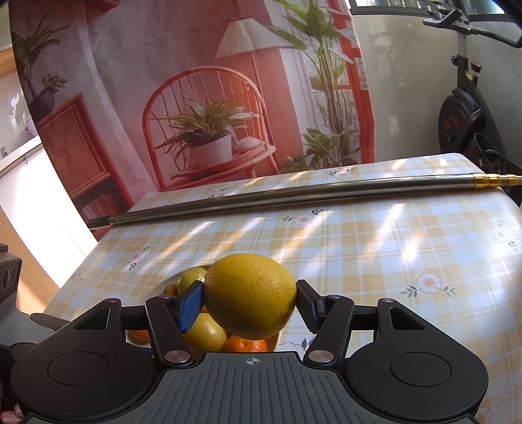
1. If pixel size alone were used to judge real size, would that method overestimate or underestimate the orange at (234, 343) relative to the lemon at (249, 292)?
Underestimate
2. For which would a laser rangefinder at the camera measure a shorter light flight time: the orange at (234, 343) or the lemon?
The lemon
